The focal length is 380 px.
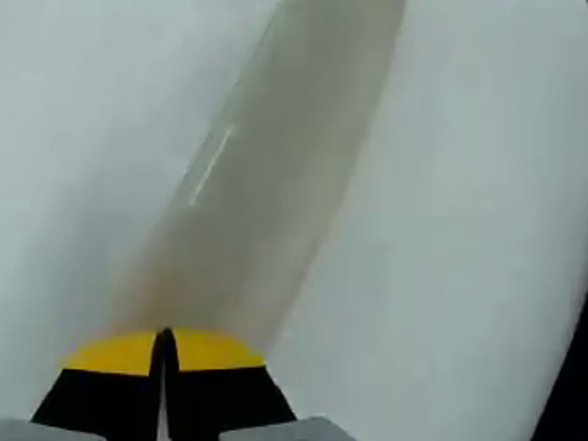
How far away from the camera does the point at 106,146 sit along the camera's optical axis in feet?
0.461

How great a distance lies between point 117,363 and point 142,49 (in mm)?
134

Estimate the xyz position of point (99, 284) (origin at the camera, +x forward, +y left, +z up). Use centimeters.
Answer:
(13.8, 7.7, -2.8)

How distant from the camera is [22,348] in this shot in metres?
0.124

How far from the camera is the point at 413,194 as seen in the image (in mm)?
193

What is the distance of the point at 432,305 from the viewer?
0.196 meters

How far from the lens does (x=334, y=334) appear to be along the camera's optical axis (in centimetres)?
17.4

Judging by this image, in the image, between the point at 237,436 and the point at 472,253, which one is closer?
the point at 237,436

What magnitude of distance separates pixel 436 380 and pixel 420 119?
14.7cm

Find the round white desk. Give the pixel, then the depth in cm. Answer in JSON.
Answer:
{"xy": [31, 119], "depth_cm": 12.8}

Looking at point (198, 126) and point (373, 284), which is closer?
point (198, 126)

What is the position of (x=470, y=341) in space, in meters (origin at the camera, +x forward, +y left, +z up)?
(0.209, -0.114, -0.076)

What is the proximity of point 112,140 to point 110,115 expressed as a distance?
1.1cm

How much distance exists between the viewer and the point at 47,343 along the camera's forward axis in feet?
0.423

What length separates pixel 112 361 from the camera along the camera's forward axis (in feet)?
0.261

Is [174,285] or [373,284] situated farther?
[373,284]

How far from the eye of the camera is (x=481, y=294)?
212mm

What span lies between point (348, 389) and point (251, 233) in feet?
0.311
